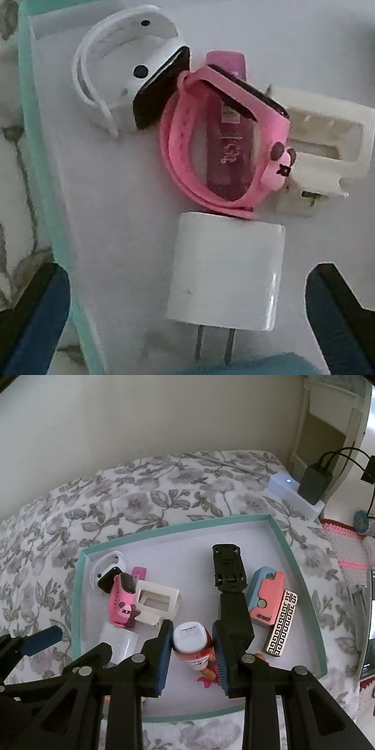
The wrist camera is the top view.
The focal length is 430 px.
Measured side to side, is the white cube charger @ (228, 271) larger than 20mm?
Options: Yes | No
Yes
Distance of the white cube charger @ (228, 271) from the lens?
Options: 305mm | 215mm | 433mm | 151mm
151mm
